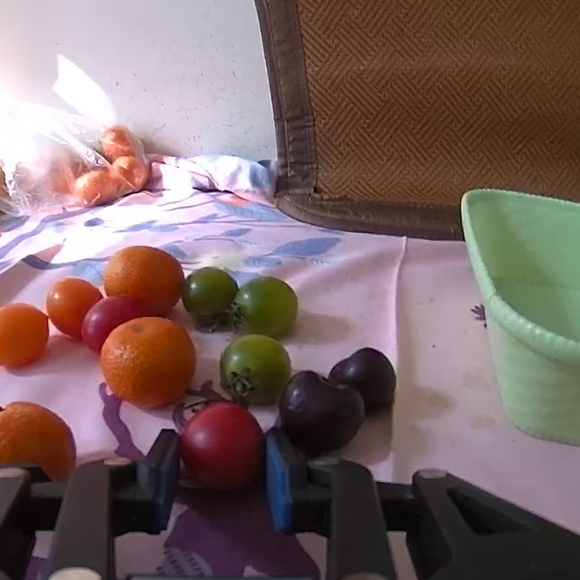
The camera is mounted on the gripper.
Would you mind estimating how wide the green tomato at <254, 364> is?
A. 51 mm
B. 27 mm
-> B
Checking: how far is the small red tomato at <221, 444> from my camera right now?
A. 270 mm
B. 188 mm
C. 131 mm
-> C
The green tomato at <254, 364> is how far from the camera?
A. 42 mm
B. 183 mm
C. 112 mm
D. 69 mm
-> B
